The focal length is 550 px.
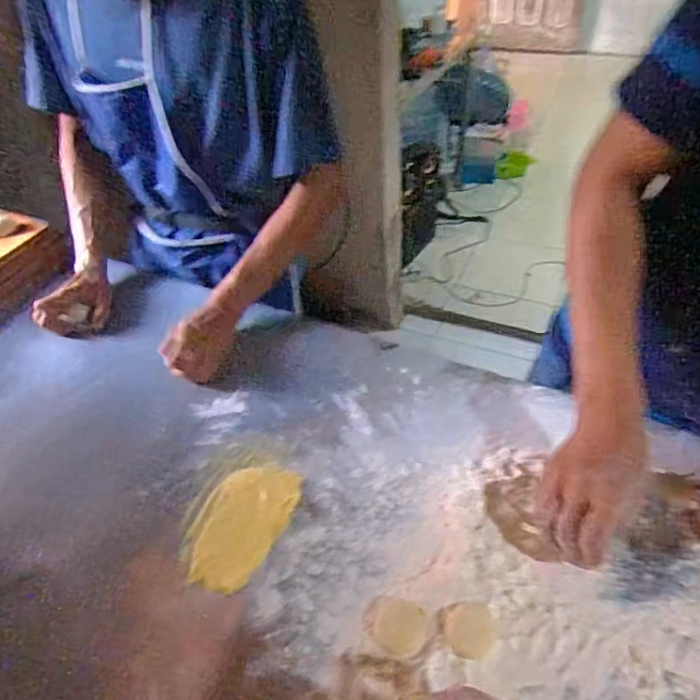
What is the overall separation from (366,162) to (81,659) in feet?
5.606

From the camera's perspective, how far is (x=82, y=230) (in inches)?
39.29

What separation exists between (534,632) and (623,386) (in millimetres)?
260

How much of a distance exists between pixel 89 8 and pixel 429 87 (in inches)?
80.55

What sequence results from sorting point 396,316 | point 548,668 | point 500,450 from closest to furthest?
point 548,668 → point 500,450 → point 396,316

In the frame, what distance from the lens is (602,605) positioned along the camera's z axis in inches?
21.13

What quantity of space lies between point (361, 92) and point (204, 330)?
1.274 meters

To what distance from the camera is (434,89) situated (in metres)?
2.583

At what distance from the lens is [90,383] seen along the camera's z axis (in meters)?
0.858

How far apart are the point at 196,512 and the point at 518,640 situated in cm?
35.8

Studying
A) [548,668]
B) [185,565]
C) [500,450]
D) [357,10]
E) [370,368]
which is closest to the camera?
[548,668]

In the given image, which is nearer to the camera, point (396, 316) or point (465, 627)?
point (465, 627)

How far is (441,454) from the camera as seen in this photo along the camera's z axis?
2.206ft

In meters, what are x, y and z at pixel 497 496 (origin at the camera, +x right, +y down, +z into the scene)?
(0.165, 0.163, 0.618)

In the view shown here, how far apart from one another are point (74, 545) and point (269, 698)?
0.271 metres

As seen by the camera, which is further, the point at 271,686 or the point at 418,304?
the point at 418,304

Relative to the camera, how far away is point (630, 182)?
58.2 centimetres

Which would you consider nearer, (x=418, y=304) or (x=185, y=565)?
(x=185, y=565)

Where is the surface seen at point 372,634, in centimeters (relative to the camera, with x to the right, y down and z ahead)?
(2.1, 27.2, 52.8)

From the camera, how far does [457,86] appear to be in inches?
104.15

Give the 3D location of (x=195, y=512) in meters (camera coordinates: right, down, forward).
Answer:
(-0.174, 0.183, 0.622)

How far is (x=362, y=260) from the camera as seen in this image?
201.3 cm

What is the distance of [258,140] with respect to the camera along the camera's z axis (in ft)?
2.635
